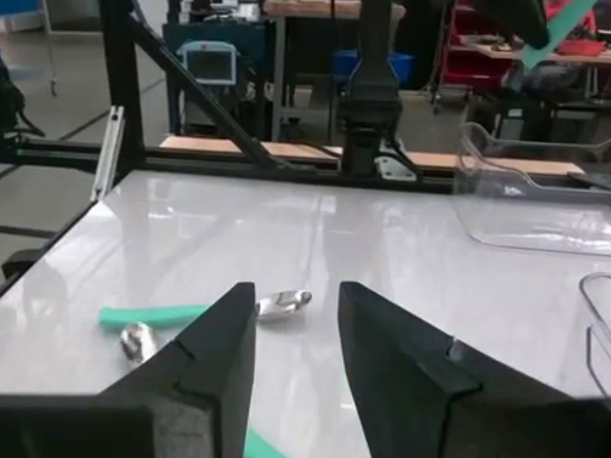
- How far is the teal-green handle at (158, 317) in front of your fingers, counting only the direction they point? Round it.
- About 26 centimetres
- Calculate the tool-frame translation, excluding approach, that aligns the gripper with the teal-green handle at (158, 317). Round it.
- Left: 9 centimetres; down: 17 centimetres
